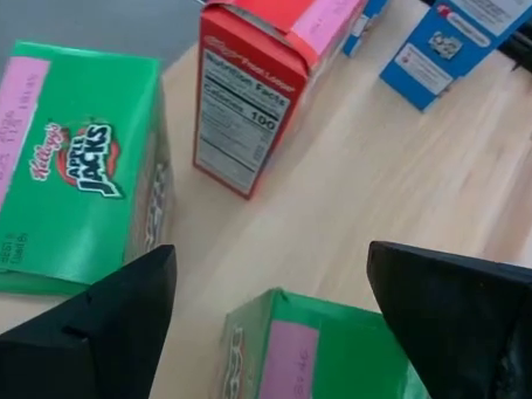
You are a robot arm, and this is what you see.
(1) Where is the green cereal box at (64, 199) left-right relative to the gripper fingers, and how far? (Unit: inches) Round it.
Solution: Left: 2 in.
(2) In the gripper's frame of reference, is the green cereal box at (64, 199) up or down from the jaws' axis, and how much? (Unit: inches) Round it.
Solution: Up: 1 in.
